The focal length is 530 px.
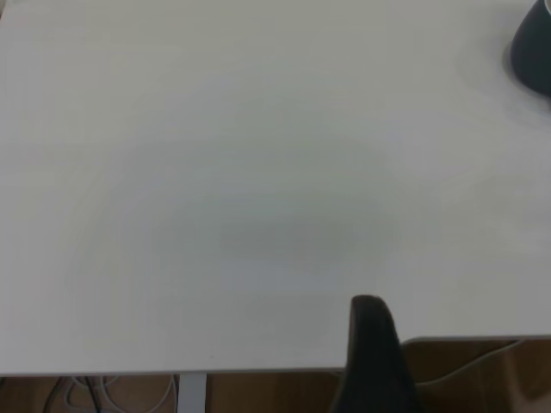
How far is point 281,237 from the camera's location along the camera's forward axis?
50.2cm

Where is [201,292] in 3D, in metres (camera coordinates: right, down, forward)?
(-0.073, 0.073, 0.482)

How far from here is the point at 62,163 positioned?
1.758 feet

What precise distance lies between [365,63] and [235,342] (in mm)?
332

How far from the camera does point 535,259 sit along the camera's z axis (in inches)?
19.38

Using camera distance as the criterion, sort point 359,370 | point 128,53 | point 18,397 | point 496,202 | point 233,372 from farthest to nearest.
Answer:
point 18,397 → point 128,53 → point 496,202 → point 233,372 → point 359,370

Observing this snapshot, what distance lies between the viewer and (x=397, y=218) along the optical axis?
20.06 inches

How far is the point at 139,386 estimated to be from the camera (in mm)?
1273

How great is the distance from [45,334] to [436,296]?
0.349 m

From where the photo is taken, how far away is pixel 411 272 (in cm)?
48.8

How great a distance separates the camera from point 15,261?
49.5 centimetres

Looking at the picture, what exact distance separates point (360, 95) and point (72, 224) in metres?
0.321

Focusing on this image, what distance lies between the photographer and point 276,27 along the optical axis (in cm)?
60.5

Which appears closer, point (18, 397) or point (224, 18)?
point (224, 18)

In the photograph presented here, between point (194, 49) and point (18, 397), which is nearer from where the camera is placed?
point (194, 49)

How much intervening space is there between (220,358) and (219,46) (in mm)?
341

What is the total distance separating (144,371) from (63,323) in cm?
8.6

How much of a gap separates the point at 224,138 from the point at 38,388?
104.4 cm

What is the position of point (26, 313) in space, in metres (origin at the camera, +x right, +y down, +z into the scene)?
(-0.228, 0.090, 0.476)

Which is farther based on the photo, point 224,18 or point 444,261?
point 224,18

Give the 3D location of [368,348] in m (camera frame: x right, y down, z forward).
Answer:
(0.016, 0.025, 0.099)

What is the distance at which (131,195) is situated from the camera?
52.1 cm

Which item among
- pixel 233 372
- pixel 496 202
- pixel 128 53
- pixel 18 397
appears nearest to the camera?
pixel 233 372
